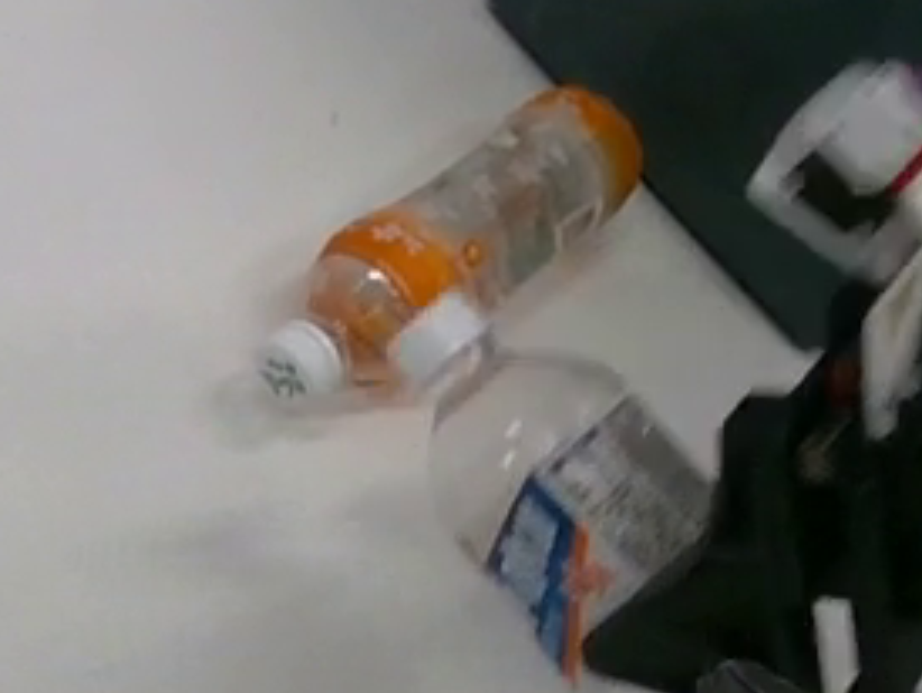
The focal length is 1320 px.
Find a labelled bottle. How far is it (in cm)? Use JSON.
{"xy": [556, 169], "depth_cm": 54.9}
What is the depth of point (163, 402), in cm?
49.8
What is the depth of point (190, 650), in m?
0.460
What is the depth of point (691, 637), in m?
0.369
